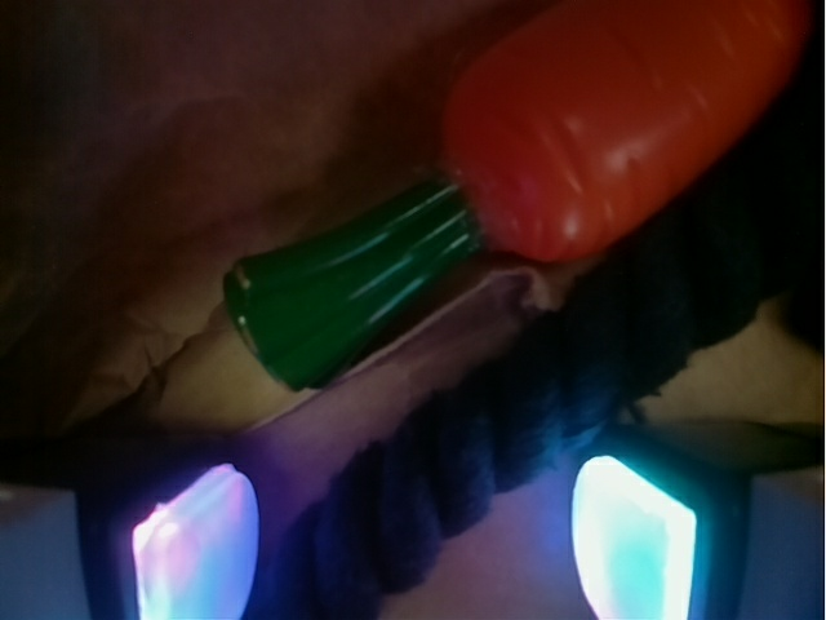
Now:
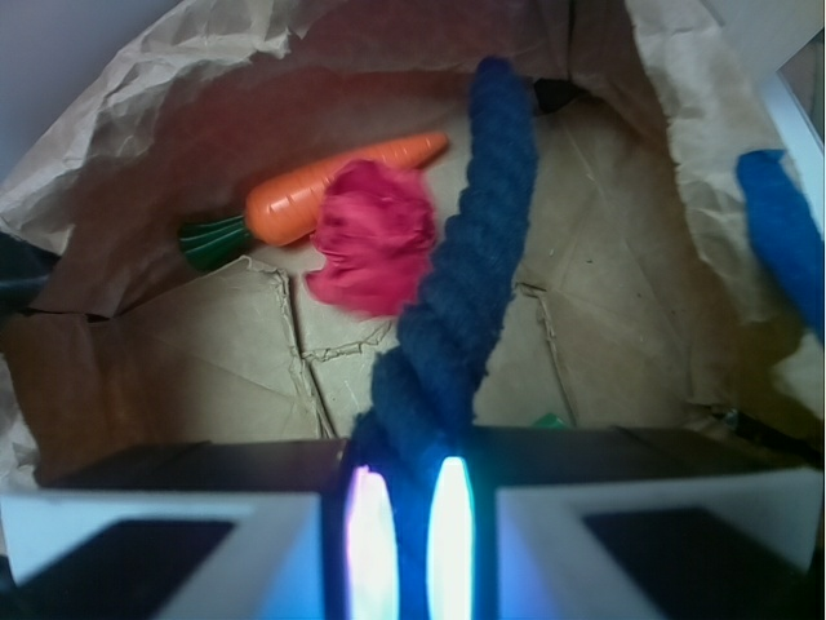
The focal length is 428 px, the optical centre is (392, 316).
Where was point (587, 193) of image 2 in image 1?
out of view
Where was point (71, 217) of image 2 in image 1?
moved
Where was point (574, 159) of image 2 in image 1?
out of view
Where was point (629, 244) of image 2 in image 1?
out of view
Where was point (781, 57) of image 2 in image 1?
out of view
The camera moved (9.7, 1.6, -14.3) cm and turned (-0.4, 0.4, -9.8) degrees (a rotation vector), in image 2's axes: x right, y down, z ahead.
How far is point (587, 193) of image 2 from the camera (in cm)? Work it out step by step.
Match in image 1: out of view, so can't triangulate
Depth ~ 18.9 cm
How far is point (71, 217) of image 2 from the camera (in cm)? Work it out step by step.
Match in image 1: it moved, so can't triangulate
Depth ~ 11.1 cm
